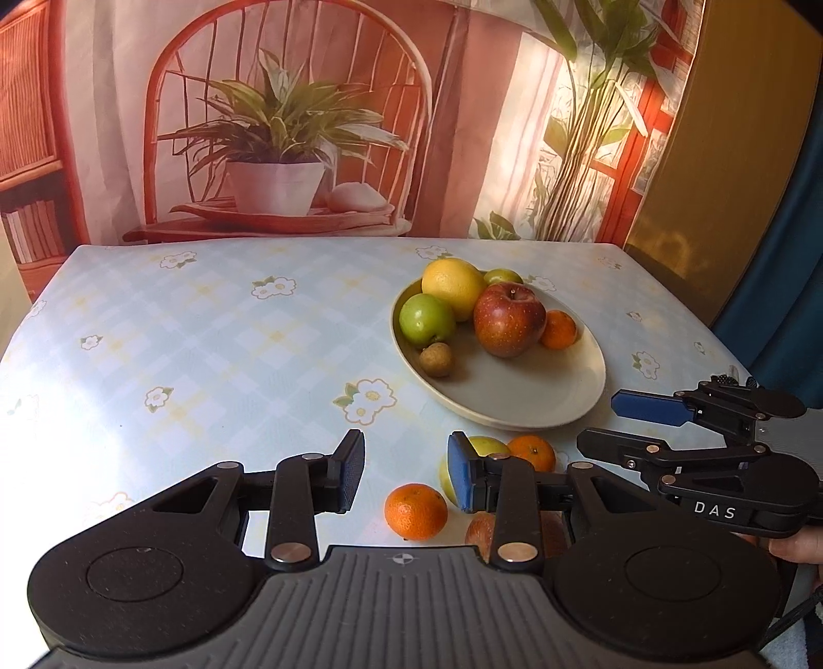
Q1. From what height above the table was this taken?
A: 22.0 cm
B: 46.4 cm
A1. A: 22.0 cm

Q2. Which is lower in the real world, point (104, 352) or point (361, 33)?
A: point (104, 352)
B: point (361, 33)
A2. A: point (104, 352)

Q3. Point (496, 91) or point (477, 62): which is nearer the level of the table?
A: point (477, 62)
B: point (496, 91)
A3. B: point (496, 91)

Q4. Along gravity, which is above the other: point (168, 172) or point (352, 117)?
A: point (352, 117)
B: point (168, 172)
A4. A: point (352, 117)

